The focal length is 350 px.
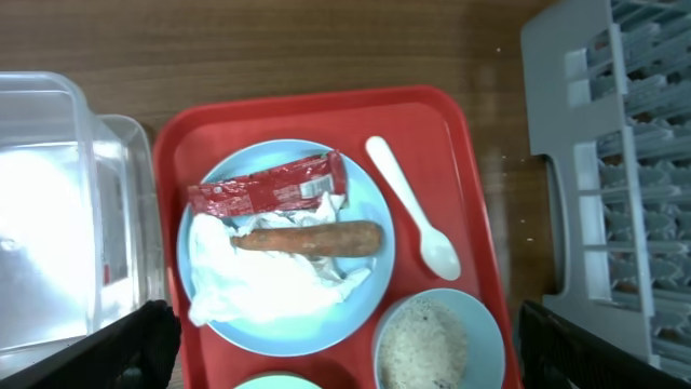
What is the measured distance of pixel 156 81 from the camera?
315mm

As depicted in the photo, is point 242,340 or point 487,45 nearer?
point 242,340

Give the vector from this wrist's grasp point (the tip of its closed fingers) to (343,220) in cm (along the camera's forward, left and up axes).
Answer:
(21.7, 0.1, 1.1)

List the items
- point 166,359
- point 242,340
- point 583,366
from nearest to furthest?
1. point 583,366
2. point 166,359
3. point 242,340

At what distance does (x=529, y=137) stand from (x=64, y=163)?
17.95 inches

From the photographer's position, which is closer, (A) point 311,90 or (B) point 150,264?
(B) point 150,264

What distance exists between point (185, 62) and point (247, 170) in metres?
0.12

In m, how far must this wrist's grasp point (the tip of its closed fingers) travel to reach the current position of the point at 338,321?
0.23

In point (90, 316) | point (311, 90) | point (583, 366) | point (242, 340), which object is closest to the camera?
point (583, 366)

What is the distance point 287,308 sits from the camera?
0.31 metres

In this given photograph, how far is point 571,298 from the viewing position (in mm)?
343

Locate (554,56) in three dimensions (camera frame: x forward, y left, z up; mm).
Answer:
(360, -216, 144)

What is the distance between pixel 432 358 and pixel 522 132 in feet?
0.86

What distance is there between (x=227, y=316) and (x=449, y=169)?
0.832 feet

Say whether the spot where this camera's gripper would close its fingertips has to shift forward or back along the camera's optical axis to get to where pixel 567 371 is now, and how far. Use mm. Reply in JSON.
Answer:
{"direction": "back", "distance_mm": 22}

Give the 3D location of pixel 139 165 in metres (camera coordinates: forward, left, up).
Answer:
(0.294, 0.175, 0.025)

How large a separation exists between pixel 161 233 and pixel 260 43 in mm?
200

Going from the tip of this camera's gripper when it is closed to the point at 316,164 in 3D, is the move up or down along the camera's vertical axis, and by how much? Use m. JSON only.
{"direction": "up", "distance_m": 0.061}

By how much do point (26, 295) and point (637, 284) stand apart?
492 millimetres

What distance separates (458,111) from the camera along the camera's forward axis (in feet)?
1.18

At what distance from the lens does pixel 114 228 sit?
25.8cm

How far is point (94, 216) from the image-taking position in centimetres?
20.9

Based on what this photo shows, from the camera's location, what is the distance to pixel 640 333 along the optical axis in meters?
0.28

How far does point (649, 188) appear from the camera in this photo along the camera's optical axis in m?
0.31

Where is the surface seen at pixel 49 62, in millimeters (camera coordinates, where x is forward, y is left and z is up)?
(298, 255, 115)

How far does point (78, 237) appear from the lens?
28.3cm
